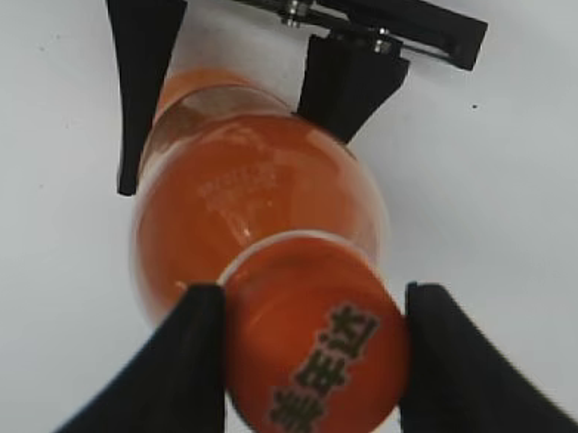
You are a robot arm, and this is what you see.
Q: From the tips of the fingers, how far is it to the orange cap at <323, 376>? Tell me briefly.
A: Around 1.7 cm to the orange cap at <323, 376>.
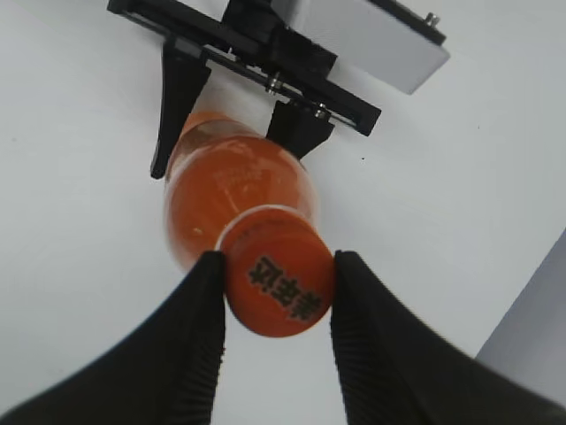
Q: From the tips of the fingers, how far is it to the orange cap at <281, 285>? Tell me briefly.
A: Around 1.4 cm to the orange cap at <281, 285>.
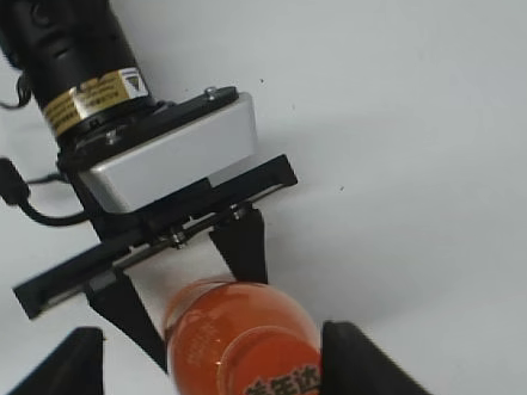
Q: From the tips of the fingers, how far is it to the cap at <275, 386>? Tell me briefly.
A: Around 4.1 cm to the cap at <275, 386>.
